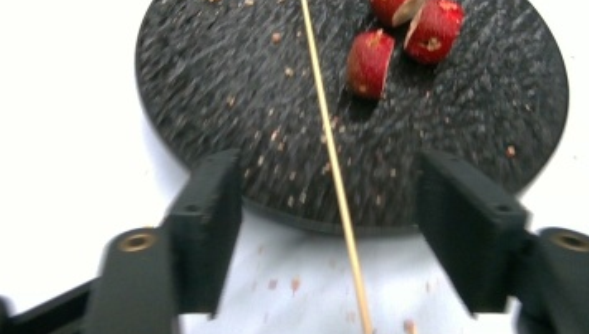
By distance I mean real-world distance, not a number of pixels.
The straight-line distance between the spot at [263, 184] and the spot at [244, 106] is 4 centimeters.
The direct distance between the spot at [325, 65] and the spot at [95, 229] works out to 13 centimeters.
The spot at [263, 184] appears at a camera distance of 14 centimeters.
Comparing the spot at [462, 199] and the spot at [95, 229], the smaller distance from the camera belongs to the spot at [462, 199].
Comparing how far the spot at [325, 65] and the spot at [505, 318] are from the camera, the farther is the spot at [325, 65].
The picture puts the spot at [244, 106] at a depth of 17 centimeters.
Along the camera's viewing axis, the spot at [440, 81] is 18 centimeters out.
